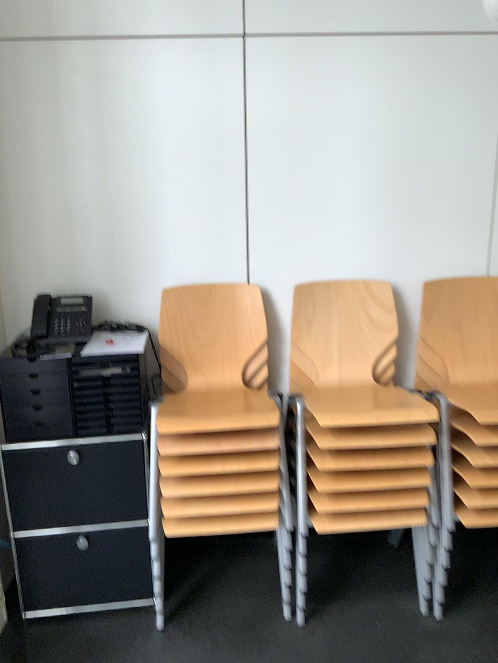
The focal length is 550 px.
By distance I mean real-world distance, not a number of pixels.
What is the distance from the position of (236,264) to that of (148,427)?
0.73 meters

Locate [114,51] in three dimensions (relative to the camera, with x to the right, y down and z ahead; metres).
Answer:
(-0.50, -1.01, 2.05)

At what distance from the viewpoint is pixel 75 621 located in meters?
2.12

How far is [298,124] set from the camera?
2.13m

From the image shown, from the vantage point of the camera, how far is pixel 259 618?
211 centimetres

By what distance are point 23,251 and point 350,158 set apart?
1.35 m

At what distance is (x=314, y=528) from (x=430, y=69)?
1.77 m

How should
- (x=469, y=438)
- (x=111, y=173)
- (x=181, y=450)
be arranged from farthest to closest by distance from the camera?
(x=111, y=173) → (x=469, y=438) → (x=181, y=450)

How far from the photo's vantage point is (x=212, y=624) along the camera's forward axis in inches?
82.4

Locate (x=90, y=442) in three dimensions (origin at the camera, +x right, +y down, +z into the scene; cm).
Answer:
(-55, 42, 195)

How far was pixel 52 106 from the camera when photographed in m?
2.09

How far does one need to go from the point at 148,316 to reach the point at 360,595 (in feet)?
4.67

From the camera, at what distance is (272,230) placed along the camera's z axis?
2.22 m

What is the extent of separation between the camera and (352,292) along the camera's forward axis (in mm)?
2227

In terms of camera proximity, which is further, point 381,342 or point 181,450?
point 381,342

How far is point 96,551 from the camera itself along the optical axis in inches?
81.6

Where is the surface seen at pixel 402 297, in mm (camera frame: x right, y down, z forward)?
(640, -110, 2295)

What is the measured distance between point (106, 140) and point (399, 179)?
1151 millimetres

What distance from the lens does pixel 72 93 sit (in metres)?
2.08

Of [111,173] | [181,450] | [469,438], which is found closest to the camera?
[181,450]

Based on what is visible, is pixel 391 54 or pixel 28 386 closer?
pixel 28 386

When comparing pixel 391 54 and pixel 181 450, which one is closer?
pixel 181 450

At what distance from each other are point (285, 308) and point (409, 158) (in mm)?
766
